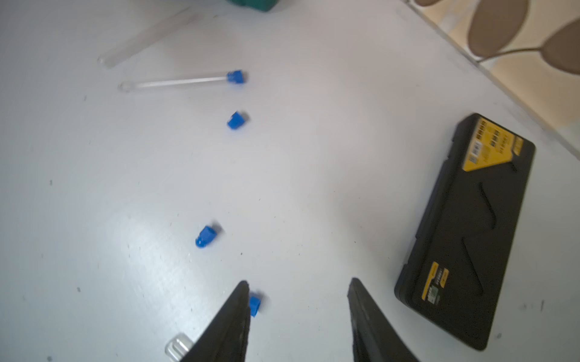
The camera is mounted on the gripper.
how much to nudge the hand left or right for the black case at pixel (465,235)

Right: 19.8 centimeters

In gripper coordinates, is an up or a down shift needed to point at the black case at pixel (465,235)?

Down

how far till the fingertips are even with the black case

12.3 centimeters

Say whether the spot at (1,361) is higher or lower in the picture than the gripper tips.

Lower

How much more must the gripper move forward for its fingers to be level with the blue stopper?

25.7 centimeters

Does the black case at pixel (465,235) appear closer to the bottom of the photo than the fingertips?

No

